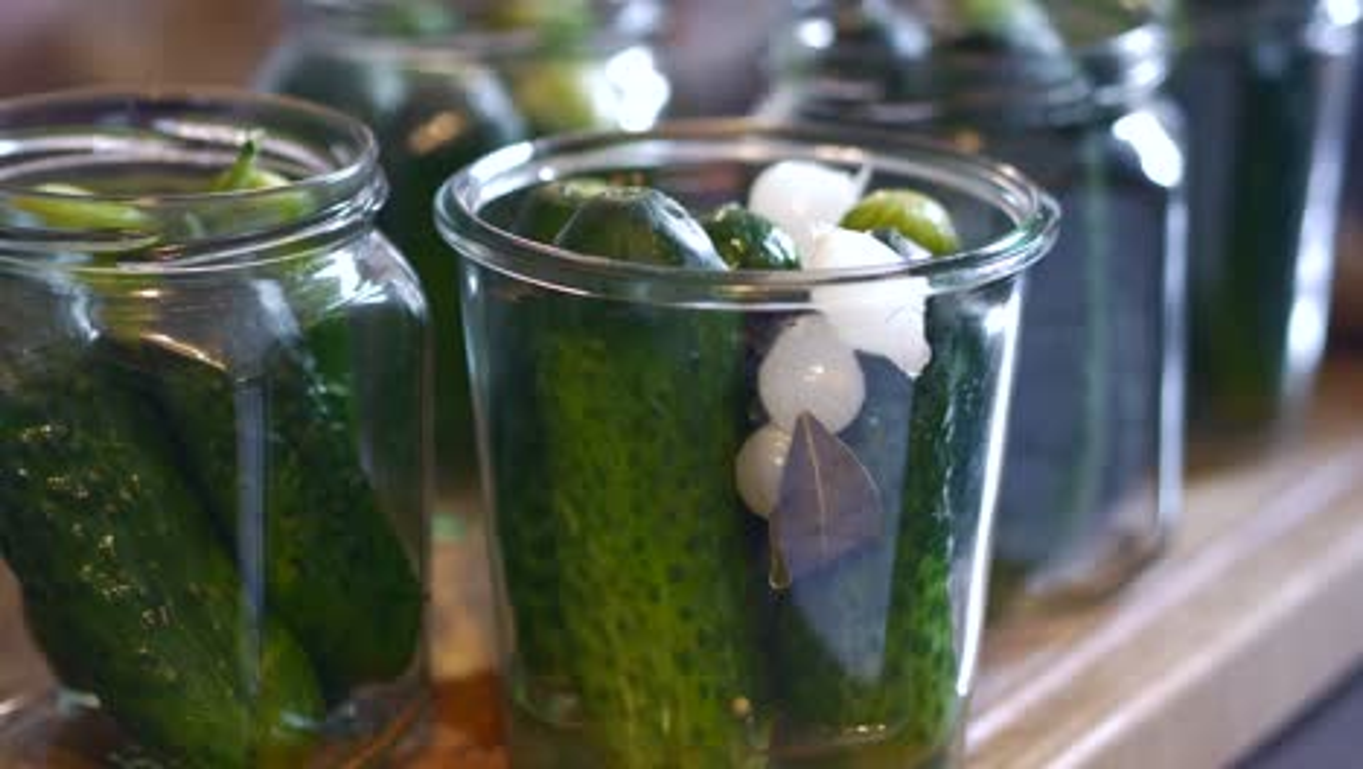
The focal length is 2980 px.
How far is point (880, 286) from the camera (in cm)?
48.1
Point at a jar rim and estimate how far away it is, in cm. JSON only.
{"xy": [744, 150], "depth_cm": 57.6}
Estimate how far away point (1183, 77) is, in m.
0.684
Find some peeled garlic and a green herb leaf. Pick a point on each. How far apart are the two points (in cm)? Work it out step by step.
Peeled garlic: at (872, 301), depth: about 48.2 cm
Green herb leaf: at (822, 502), depth: about 48.3 cm
Difference in the image plane: about 3.4 cm
Depth difference = 48.3 - 48.2 = 0.1 cm
Straight-line distance = sqrt(difference in the image plane^2 + depth difference^2) = sqrt(3.4^2 + 0.1^2) = 3.4 cm
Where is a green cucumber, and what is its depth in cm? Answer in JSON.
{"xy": [298, 505], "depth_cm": 50.6}
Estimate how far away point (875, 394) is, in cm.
48.6
